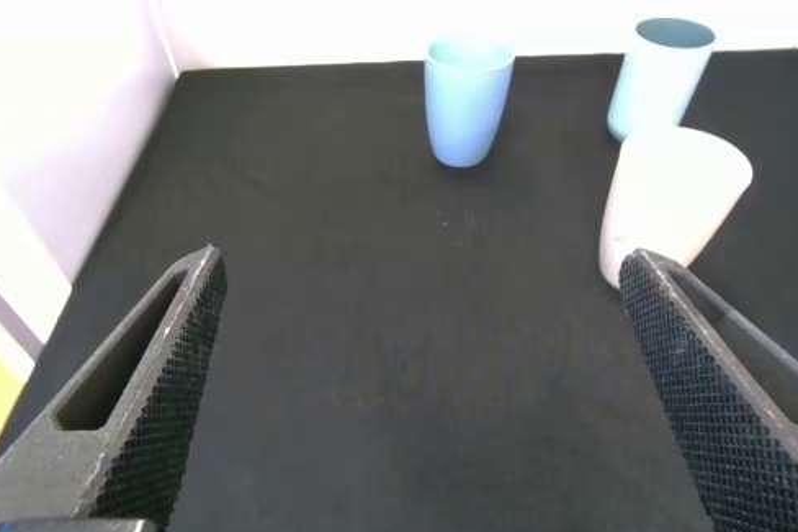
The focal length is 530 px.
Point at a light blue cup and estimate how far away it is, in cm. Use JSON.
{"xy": [470, 123], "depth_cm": 46.7}
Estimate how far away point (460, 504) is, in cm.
29.8
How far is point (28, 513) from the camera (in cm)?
6.6
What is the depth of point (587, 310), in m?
0.390
